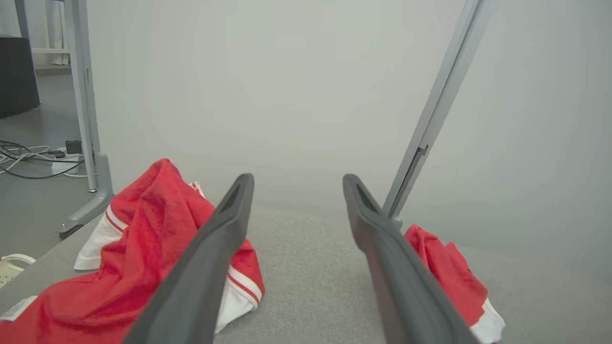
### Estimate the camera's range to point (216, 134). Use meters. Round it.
0.72

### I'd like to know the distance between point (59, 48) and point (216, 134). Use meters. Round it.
3.13

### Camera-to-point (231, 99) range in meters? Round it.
0.67

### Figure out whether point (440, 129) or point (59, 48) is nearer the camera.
point (440, 129)

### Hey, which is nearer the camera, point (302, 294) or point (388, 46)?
point (302, 294)

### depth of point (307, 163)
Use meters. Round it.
0.73

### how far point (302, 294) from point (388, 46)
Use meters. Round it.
0.60

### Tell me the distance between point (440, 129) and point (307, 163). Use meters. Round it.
0.40

